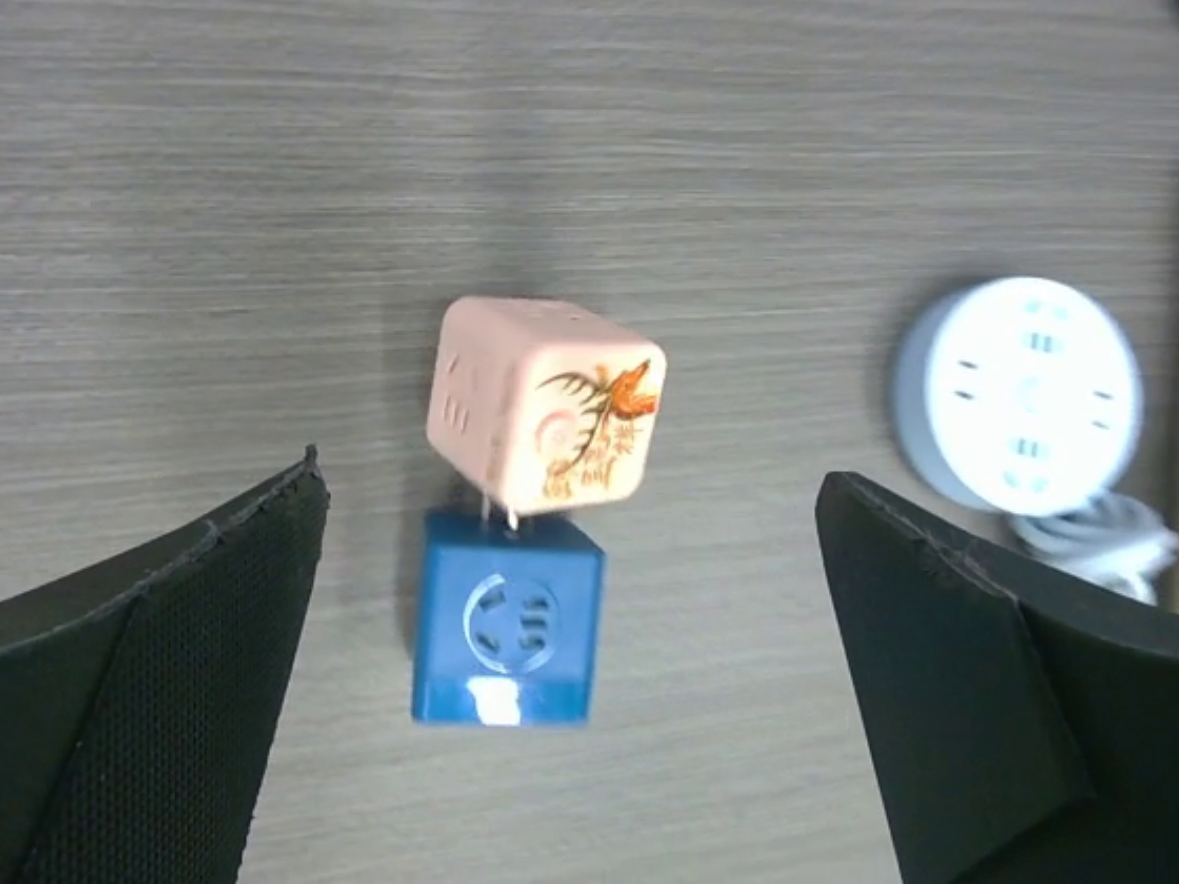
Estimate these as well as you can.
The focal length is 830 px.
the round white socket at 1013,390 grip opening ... 0.107 m
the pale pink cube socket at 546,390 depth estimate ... 0.235 m
